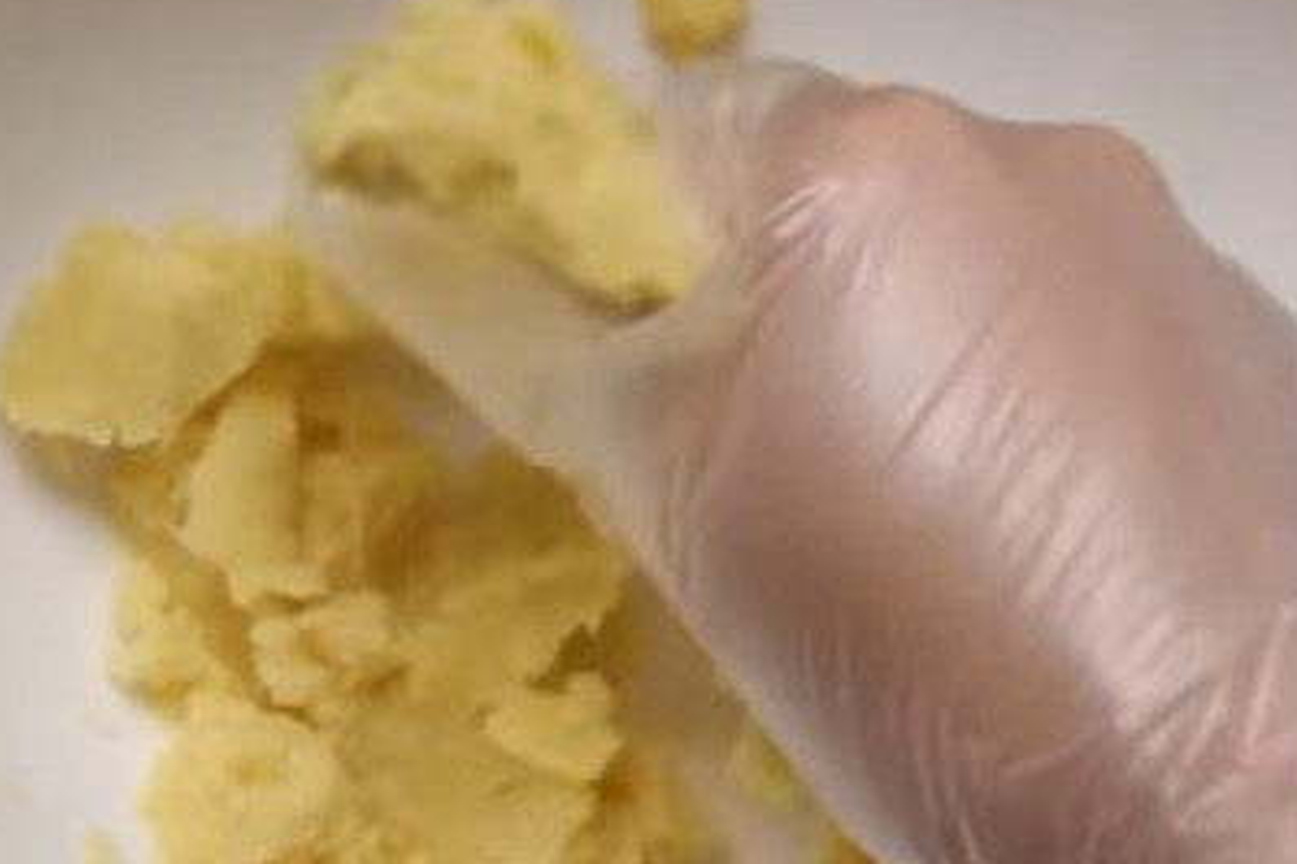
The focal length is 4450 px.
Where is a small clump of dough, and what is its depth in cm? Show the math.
Location: (506, 141)
Opposite edges: (360, 47), (692, 255)
Span in pixels = sqrt((692 - 360)**2 + (255 - 47)**2) = 392 px
Physical span ~ 4.7 cm
Distance = focal length * physical span / span in pixels = 4450 * 4.7 / 392 = 53.4 cm
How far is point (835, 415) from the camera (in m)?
0.49
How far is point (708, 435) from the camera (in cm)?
50.1
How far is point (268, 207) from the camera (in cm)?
55.2
